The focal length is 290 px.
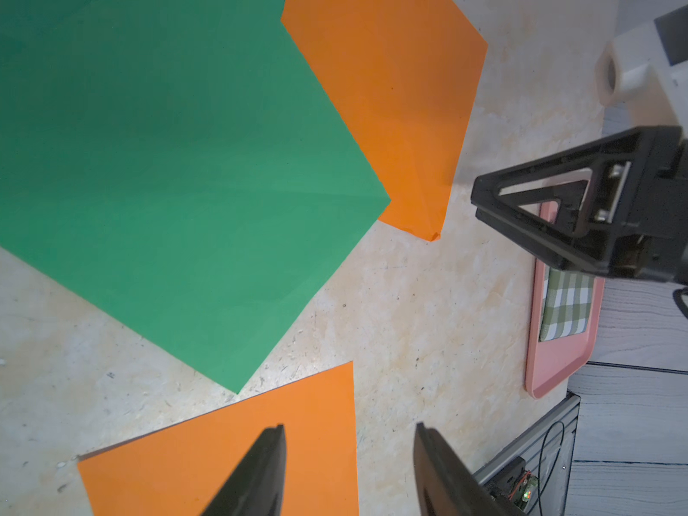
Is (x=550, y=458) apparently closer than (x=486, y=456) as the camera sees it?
No

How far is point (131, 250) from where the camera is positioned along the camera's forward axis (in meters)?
0.159

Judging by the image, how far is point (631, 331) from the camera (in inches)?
19.42

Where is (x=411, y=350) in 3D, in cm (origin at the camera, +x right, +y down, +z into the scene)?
(6.9, 9.0, 29.5)

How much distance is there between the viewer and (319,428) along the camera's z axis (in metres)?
0.246

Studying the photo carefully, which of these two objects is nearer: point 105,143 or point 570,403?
point 105,143

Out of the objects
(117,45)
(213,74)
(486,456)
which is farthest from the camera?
(486,456)

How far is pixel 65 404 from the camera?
0.151 m

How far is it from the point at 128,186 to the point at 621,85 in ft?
0.920

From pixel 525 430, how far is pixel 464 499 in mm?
538

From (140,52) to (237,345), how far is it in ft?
0.546

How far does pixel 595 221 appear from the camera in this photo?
0.563 ft

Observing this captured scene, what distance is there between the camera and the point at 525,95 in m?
0.336

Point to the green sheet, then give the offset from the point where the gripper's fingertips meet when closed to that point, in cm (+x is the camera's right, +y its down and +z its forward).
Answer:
[143, 179], offset (-10.9, -9.4, 6.5)

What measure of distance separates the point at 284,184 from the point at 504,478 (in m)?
0.493

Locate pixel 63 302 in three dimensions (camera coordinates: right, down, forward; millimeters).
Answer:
(-146, 22, 146)

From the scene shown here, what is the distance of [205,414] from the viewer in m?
0.192

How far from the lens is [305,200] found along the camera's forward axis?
0.692 ft
